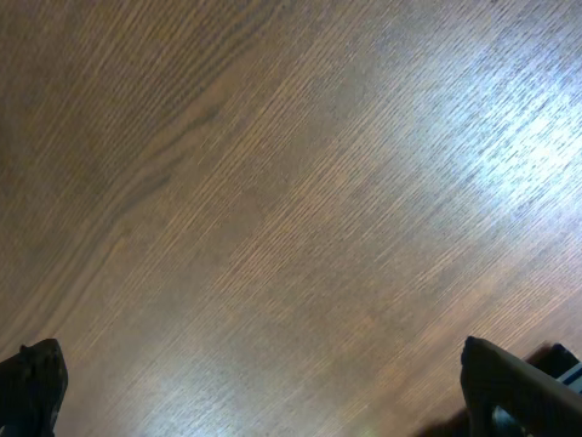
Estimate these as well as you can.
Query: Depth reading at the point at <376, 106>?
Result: 24.0 centimetres
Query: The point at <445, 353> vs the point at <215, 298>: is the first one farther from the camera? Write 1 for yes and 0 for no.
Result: 1
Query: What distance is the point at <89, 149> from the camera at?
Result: 22.7 centimetres
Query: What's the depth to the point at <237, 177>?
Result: 24.5 centimetres
